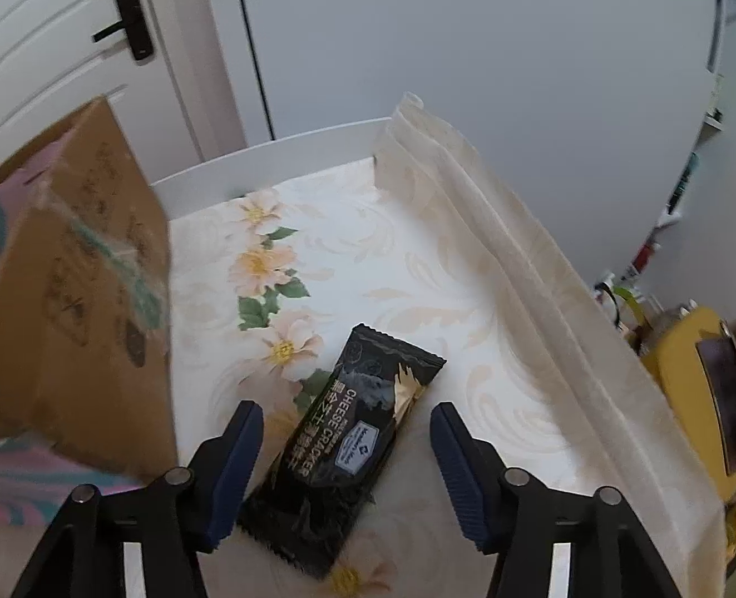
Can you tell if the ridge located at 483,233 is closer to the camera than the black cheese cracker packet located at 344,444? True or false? false
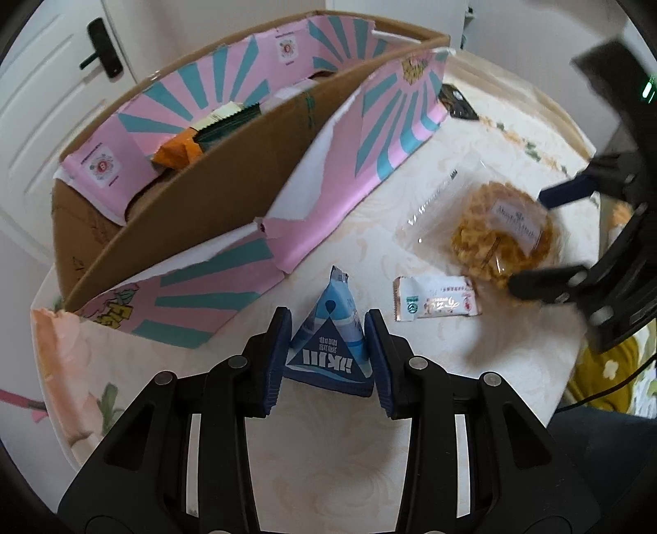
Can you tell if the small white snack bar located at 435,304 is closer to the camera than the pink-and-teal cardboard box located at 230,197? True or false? false
